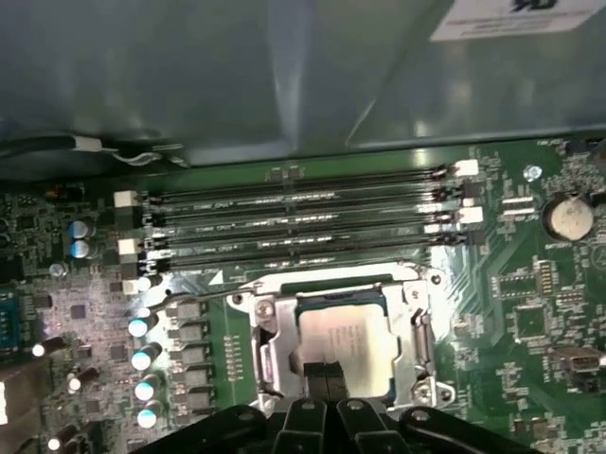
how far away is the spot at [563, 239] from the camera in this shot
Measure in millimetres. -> Its depth is about 178 mm.
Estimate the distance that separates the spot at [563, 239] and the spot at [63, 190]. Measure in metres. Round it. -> approx 0.23 m
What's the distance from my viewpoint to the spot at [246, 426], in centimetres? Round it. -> 10 cm, roughly.
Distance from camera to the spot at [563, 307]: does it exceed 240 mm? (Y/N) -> N
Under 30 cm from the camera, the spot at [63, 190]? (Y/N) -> Y
